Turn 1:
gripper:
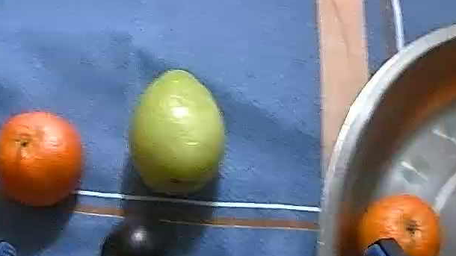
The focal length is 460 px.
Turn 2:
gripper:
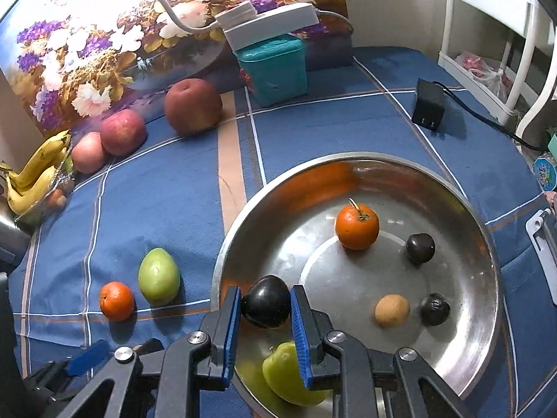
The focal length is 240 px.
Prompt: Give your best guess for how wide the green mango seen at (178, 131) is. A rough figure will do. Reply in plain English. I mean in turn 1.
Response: I'd put it at 4 cm.

